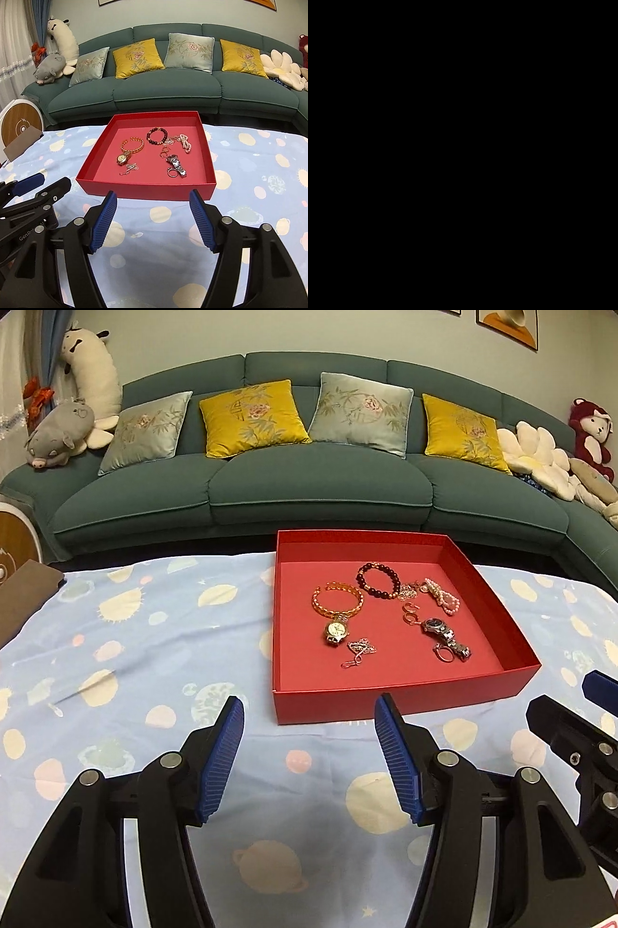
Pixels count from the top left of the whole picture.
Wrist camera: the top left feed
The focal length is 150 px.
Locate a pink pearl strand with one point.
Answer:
(186, 142)

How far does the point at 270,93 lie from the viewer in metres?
0.68

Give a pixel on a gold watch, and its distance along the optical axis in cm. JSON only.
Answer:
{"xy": [121, 159], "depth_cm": 31.2}

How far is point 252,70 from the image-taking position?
840mm

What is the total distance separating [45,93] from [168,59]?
1.16 meters

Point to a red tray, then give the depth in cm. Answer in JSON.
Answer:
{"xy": [147, 190], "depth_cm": 22.3}

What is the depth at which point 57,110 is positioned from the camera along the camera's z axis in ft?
3.31

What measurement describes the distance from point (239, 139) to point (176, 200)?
240 mm

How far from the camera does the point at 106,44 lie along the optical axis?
1191 mm

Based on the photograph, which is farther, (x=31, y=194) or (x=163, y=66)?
(x=163, y=66)

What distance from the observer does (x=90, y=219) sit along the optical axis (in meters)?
0.08

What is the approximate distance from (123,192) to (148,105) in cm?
74.7

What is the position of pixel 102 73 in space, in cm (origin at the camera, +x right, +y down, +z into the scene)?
(-50.2, -79.0, 121.3)

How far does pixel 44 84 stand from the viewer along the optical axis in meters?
0.96

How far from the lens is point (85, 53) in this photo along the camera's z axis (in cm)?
127.2

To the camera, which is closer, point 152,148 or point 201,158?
point 201,158

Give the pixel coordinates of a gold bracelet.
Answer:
(132,146)

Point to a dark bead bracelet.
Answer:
(157, 135)

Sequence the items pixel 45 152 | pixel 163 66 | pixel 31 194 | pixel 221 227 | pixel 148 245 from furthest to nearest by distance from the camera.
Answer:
pixel 163 66
pixel 45 152
pixel 31 194
pixel 148 245
pixel 221 227

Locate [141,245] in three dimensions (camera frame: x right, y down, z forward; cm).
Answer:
(-1.9, 13.7, 18.6)

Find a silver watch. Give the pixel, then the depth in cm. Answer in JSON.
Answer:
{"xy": [176, 163], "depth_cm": 28.5}

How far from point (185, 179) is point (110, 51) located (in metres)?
1.49

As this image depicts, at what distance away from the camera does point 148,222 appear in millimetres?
214
